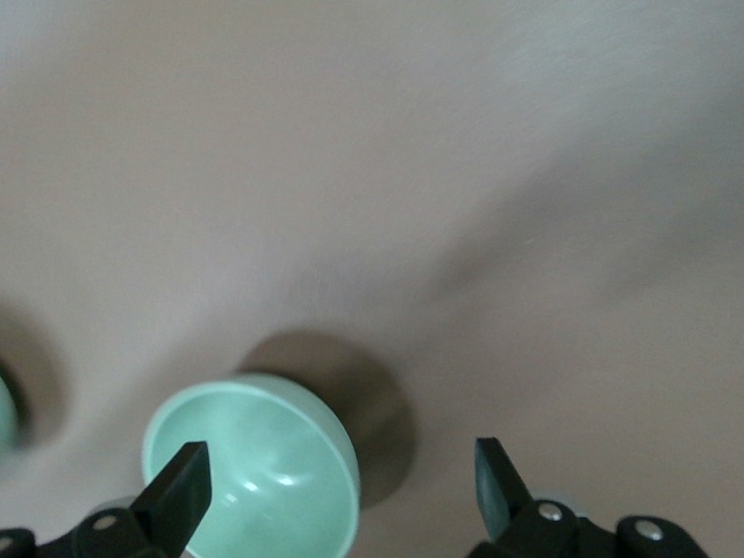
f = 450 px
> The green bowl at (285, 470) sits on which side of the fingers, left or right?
Left.
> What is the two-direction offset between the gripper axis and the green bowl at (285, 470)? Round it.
Left by 0.05 meters, down by 0.08 meters.
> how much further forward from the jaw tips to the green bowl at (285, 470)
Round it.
0.12 meters.
